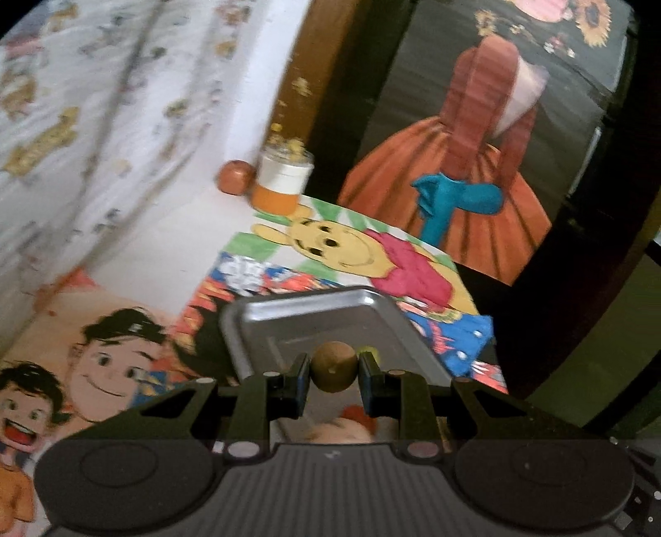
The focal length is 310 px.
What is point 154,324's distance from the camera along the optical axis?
24.4 cm

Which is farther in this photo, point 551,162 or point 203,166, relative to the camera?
point 551,162

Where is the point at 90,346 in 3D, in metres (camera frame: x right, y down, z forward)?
(-0.206, 0.052, 0.196)

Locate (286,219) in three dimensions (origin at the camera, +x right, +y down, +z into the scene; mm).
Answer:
(-77, -108, 496)

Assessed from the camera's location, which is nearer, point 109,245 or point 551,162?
point 109,245

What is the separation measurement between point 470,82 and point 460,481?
31.75 inches

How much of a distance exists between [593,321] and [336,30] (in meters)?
0.905

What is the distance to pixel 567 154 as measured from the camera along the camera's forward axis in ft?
1.991

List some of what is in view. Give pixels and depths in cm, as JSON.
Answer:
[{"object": "cartoon-printed bench cover", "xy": [351, 252], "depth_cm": 47.6}, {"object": "orange-and-white jar", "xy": [283, 182], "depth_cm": 45.2}, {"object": "shallow rectangular metal tray", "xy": [314, 314], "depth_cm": 32.9}]

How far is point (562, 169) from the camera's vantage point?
0.634 m

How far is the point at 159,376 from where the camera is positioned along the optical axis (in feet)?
0.677

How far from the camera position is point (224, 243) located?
385 millimetres

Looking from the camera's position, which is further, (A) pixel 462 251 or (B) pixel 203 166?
(A) pixel 462 251

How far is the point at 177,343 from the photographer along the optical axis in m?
0.239

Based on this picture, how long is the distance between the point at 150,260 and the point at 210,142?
0.818ft

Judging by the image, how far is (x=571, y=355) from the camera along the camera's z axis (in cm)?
66.1

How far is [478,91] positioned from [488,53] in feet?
0.369

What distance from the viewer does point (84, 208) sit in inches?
7.88
